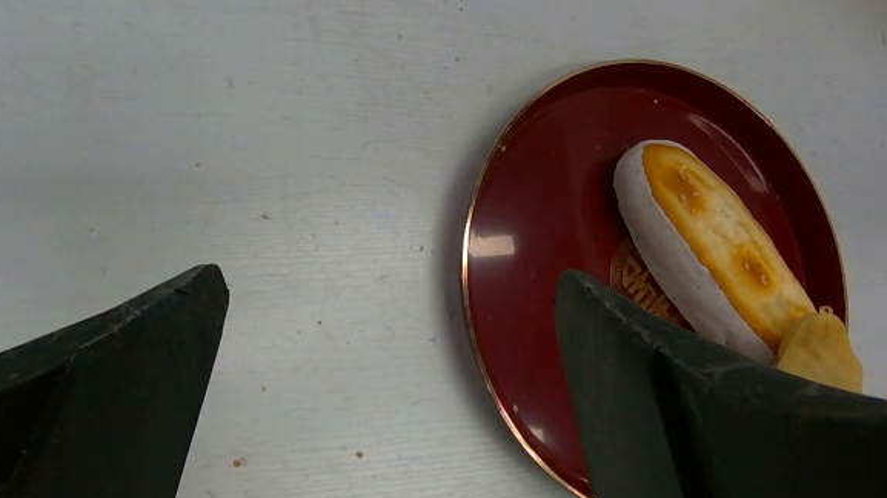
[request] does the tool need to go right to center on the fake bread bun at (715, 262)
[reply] yes
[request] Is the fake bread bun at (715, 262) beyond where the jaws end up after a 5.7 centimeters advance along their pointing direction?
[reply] yes
